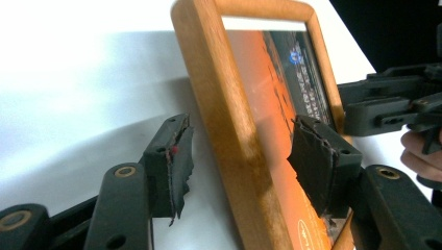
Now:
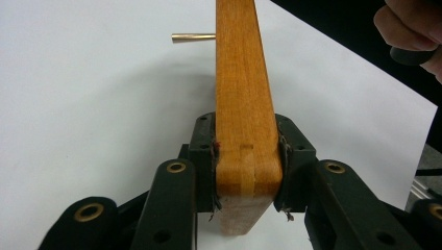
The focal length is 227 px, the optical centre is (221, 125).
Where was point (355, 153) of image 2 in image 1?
hidden
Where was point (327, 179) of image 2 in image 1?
on the gripper
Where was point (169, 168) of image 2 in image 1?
on the gripper
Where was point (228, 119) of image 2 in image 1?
moved
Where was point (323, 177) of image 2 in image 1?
on the gripper
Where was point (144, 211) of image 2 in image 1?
on the gripper
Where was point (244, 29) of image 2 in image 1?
out of view
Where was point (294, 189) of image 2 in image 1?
on the gripper
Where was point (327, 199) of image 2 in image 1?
on the gripper
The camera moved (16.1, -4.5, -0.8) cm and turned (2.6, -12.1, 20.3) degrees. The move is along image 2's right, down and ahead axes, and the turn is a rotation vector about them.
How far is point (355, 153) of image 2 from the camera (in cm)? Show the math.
In image 1: hidden, so can't triangulate
Depth by eye: about 24.4 cm
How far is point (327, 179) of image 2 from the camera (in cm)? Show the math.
In image 1: it moves with the camera, so can't triangulate
Depth by eye: about 6.8 cm
